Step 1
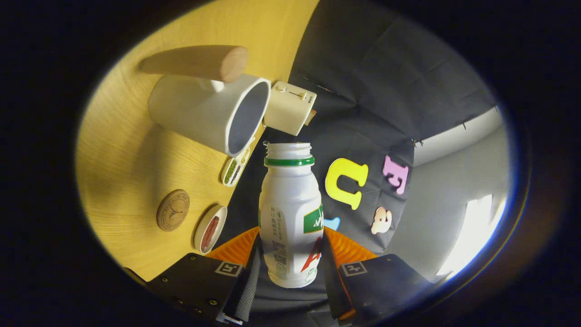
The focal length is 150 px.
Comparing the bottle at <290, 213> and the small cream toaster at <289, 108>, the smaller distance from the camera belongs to the bottle.
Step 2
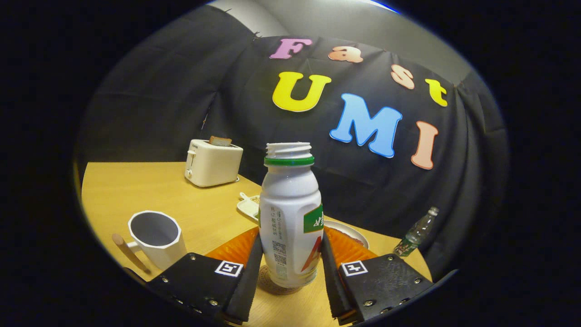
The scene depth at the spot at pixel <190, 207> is 0.316 m.
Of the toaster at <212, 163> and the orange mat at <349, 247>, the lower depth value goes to the orange mat.
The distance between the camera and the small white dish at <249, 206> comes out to 0.410 m.
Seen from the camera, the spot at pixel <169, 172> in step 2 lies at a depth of 0.469 m.
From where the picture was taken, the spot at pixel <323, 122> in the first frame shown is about 0.914 m away.
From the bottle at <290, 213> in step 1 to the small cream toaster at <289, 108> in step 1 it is 0.480 m.
